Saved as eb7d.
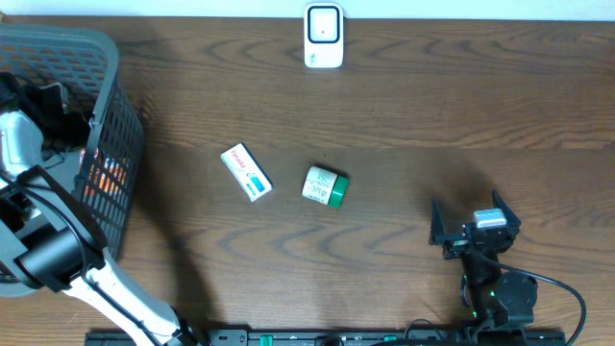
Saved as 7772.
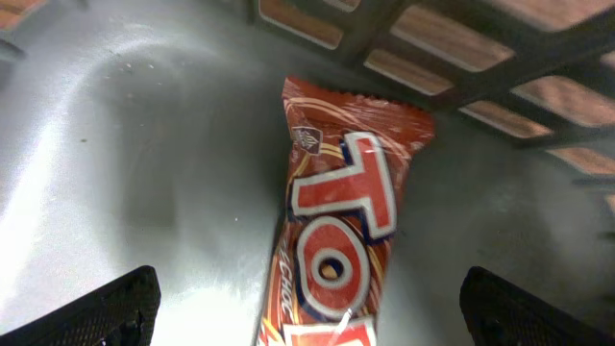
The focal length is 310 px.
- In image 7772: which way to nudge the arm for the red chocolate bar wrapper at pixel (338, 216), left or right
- Right.
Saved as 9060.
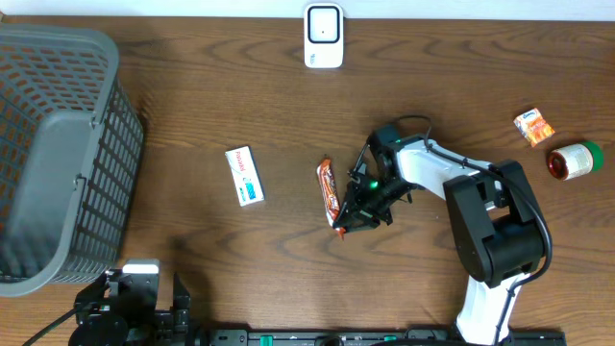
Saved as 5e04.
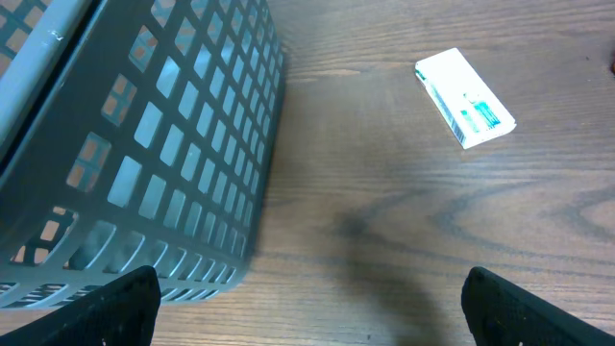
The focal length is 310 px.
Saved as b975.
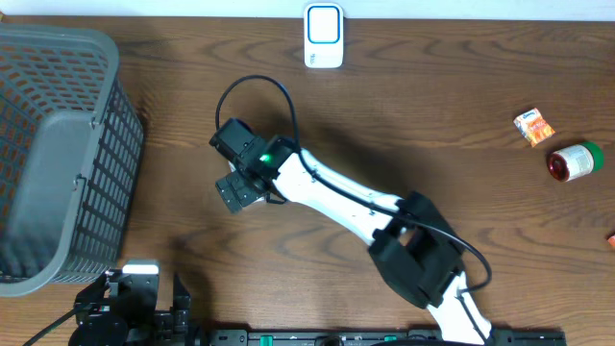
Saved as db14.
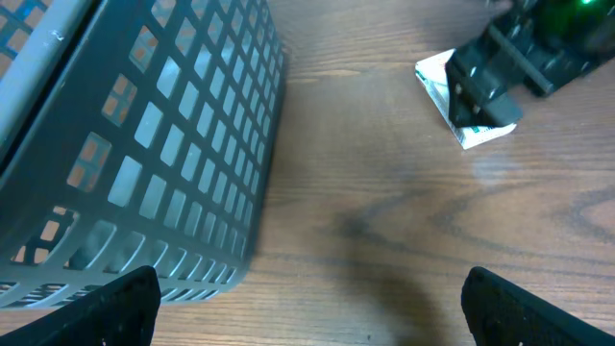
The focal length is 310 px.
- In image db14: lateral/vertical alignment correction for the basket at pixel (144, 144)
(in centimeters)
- Left 9.1 cm and up 1.0 cm.
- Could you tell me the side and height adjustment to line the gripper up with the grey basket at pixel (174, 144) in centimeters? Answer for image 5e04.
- Left 8.4 cm and up 0.2 cm.
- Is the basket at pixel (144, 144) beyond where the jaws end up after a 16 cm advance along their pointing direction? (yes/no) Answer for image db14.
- No.
